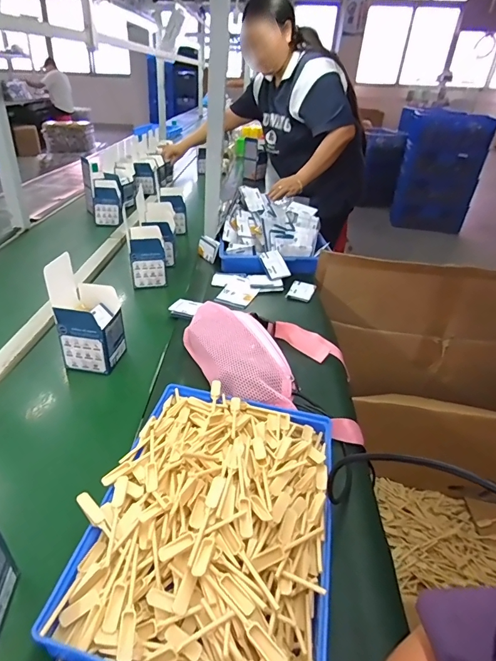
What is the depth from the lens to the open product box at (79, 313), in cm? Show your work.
Edge pixels: (66, 251), (96, 373)
Actual span across the view ≈ 20.9 cm
Apparent span = √((96 - 66)² + (373 - 251)²) = 126 px
Focal length ≈ 400 px
Depth = focal length · actual span / apparent span = 400 · 20.9 / 126 = 66.3 cm
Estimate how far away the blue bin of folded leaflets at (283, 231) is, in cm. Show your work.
Edge pixels: (218, 247), (329, 247)
Actual span across the view ≈ 29.5 cm
Apparent span = 329 - 218 = 111 px
Depth = focal length · actual span / apparent span = 400 · 29.5 / 111 = 106.3 cm
